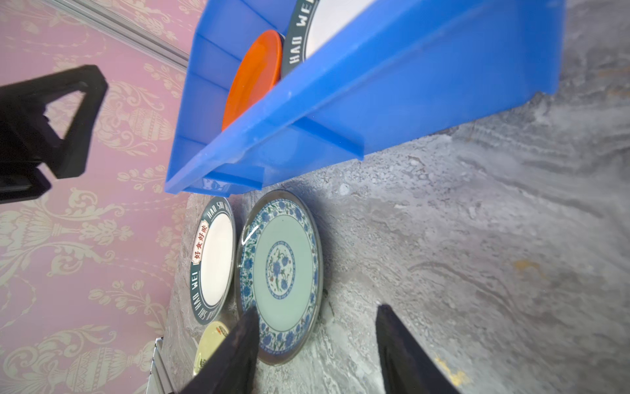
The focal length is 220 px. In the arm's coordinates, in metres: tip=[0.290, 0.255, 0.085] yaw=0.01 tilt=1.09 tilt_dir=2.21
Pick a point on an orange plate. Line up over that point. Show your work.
Orange plate: pixel (257, 77)
Spot straight below the gripper: (399, 303)
Error right in the picture ~ -0.156 m
Error up in the picture ~ 0.261 m
Picture right, in the arm's axes = (cos(yaw), sin(yaw)) = (cos(0.01), sin(0.01)) = (1.000, 0.010)
Picture up, in the arm's axes = (-sin(yaw), cos(yaw)) = (-0.010, 1.000)
Move = error right * picture right + error up * picture up = -0.156 * (1.000, 0.010) + 0.261 * (-0.010, 1.000) = (-0.159, 0.259) m
Target = tip + move = (0.290, 0.255) + (-0.159, 0.259) = (0.131, 0.514) m
Length of the move = sqrt((-0.159)**2 + 0.259**2) = 0.304 m
Lined up already (within 0.02 m)? 0.304 >= 0.02, so no
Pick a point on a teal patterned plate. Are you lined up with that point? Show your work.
Teal patterned plate: pixel (279, 276)
Spot straight below the gripper: (399, 303)
Error right in the picture ~ -0.130 m
Error up in the picture ~ 0.014 m
Picture right, in the arm's axes = (cos(yaw), sin(yaw)) = (cos(0.01), sin(0.01)) = (1.000, 0.010)
Picture up, in the arm's axes = (-sin(yaw), cos(yaw)) = (-0.010, 1.000)
Move = error right * picture right + error up * picture up = -0.130 * (1.000, 0.010) + 0.014 * (-0.010, 1.000) = (-0.130, 0.013) m
Target = tip + move = (0.290, 0.255) + (-0.130, 0.013) = (0.160, 0.268) m
Length of the move = sqrt((-0.130)**2 + 0.013**2) = 0.131 m
Lined up (within 0.02 m)? 0.131 >= 0.02, so no
